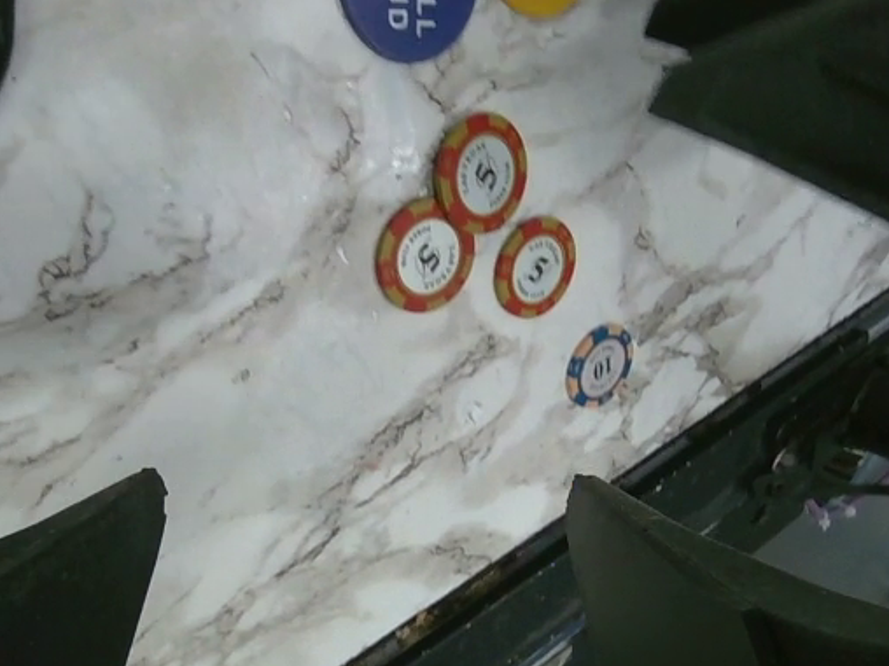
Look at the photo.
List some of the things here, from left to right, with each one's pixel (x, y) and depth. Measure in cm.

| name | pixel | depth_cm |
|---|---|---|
| red poker chip | [422, 261] | 23.8 |
| red poker chip | [482, 165] | 23.4 |
| red poker chip | [536, 266] | 26.8 |
| blue poker chip | [602, 360] | 31.1 |

